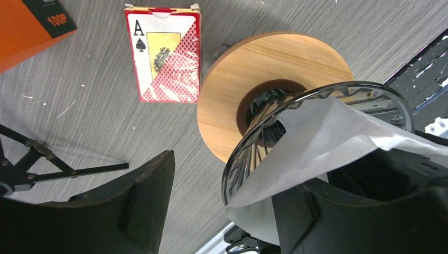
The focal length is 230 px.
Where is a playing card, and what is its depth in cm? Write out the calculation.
Pixel: (164, 30)
Opposite edges: (133, 54), (198, 55)
Span in pixels = sqrt((198 - 133)^2 + (55 - 54)^2) = 65 px
Physical span: about 6.2 cm
Distance from the camera = focal length * physical span / span in pixels = 230 * 6.2 / 65 = 21.9 cm
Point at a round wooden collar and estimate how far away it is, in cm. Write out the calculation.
Pixel: (282, 55)
Opposite edges: (198, 124), (323, 42)
Span in pixels = sqrt((323 - 198)^2 + (124 - 42)^2) = 149 px
Physical span: about 10.3 cm
Distance from the camera = focal length * physical span / span in pixels = 230 * 10.3 / 149 = 15.9 cm
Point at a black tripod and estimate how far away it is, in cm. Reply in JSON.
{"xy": [17, 181], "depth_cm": 24.2}
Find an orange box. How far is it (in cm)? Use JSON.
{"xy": [36, 21], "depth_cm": 17.4}
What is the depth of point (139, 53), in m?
0.216
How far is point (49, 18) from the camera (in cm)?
18.7
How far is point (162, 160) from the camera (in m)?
0.122
